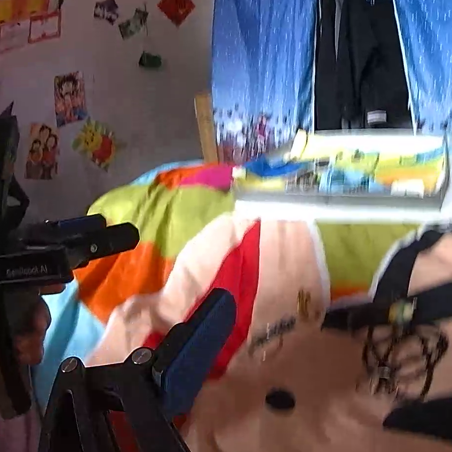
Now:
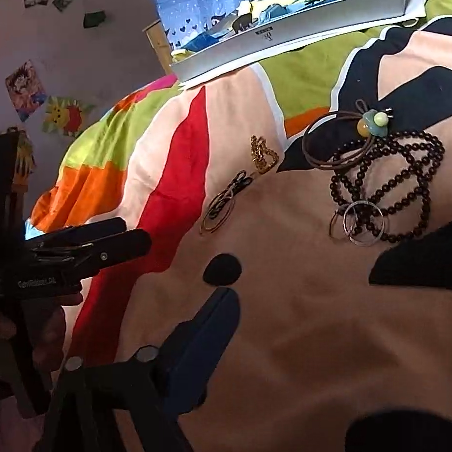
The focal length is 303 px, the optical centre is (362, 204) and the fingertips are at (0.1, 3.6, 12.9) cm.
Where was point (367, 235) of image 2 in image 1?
[385, 393]
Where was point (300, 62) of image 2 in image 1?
[350, 239]
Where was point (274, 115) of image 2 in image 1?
[321, 278]
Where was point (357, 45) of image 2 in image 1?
[398, 237]
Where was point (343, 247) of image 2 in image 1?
[366, 397]
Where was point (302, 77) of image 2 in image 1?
[350, 253]
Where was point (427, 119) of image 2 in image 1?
[441, 313]
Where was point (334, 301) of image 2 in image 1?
[359, 434]
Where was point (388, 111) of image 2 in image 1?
[413, 302]
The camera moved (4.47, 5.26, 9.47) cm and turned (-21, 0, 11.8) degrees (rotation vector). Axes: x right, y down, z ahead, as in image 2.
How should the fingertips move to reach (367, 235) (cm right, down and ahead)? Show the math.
Match in image 1: (385, 393)
Lens distortion: too large to triangulate
Depth by eye ~ 20.4 cm
Right of the camera = (x - centre x) * depth / focal length = (367 - 362) * 20.4 / 303 = 0.3 cm
Down from the camera = (y - centre y) * depth / focal length = (235 - 204) * 20.4 / 303 = 2.1 cm
Offset = (right, down, depth) - fingertips = (0.3, 2.1, 20.4) - (0.1, 3.6, 12.9) = (0.2, -1.5, 7.5) cm
Between the fingers? no
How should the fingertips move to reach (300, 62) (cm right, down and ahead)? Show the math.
Match in image 1: (350, 239)
Lens distortion: too large to triangulate
Depth by eye ~ 29.4 cm
Right of the camera ~ -6.6 cm
Down from the camera ~ -15.2 cm
Offset = (right, down, depth) - fingertips = (-6.6, -15.2, 29.4) - (0.1, 3.6, 12.9) = (-6.7, -18.8, 16.5) cm
Between the fingers? no
